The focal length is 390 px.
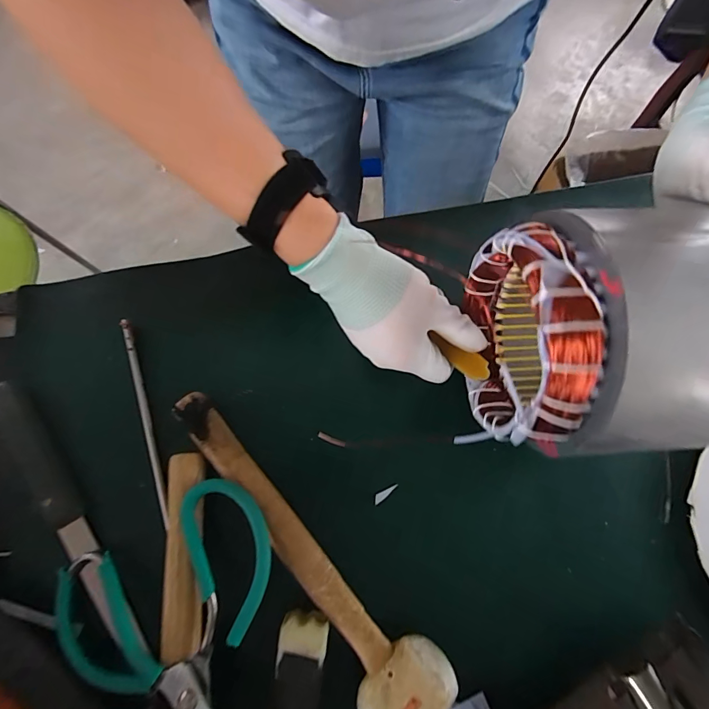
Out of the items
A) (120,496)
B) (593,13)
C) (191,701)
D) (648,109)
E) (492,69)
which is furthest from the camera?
(593,13)

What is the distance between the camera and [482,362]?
1.007 ft

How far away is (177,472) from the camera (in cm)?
28.0

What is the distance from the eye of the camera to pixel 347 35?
13.82 inches

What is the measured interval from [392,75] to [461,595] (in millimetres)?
517

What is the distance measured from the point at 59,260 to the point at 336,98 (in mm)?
1081

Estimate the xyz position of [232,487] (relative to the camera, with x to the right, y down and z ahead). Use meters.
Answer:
(-0.085, 0.093, 0.271)

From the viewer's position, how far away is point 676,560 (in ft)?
0.919

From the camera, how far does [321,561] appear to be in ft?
0.864

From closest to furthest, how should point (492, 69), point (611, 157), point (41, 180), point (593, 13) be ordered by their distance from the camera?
point (492, 69), point (611, 157), point (41, 180), point (593, 13)

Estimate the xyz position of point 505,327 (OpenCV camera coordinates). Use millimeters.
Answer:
(121, -22, 312)

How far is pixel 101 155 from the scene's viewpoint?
140.9 cm

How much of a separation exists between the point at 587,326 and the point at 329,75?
0.402m

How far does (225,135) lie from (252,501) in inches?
9.24

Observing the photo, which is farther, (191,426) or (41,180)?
(41,180)

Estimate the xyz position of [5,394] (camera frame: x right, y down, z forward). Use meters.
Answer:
(-0.272, 0.031, 0.302)

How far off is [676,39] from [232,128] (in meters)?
0.312

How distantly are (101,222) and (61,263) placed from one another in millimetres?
238

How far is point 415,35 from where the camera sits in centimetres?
35.3

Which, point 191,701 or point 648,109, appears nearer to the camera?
point 191,701

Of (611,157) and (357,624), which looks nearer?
(357,624)

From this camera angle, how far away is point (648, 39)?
158.8 cm

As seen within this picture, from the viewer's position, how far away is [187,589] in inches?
10.00
